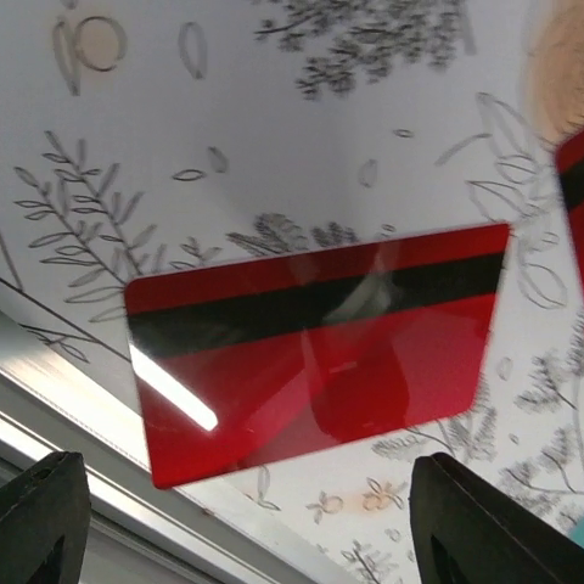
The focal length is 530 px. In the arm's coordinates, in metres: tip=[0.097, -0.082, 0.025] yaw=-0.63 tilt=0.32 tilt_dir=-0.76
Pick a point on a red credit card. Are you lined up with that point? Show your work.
Red credit card: pixel (305, 352)
Where the gripper would land: (219, 404)
Offset right in the picture ≈ 0.020 m
Offset up in the picture ≈ 0.010 m
Picture right, in the arm's axes = (cos(yaw), sin(yaw)) = (cos(-0.63), sin(-0.63)) = (0.808, -0.589)
Picture up, in the arm's axes = (-sin(yaw), cos(yaw)) = (0.589, 0.808)
Move = offset right · picture right + offset up · picture up = 0.020 · (0.808, -0.589) + 0.010 · (0.589, 0.808) = (0.022, -0.004) m
Target = tip + move = (0.097, -0.082) + (0.022, -0.004) = (0.119, -0.086) m
Length of the move = √(0.022² + (-0.004)²) = 0.022 m
Lined up (within 0.02 m)? 0.022 ≥ 0.02, so no
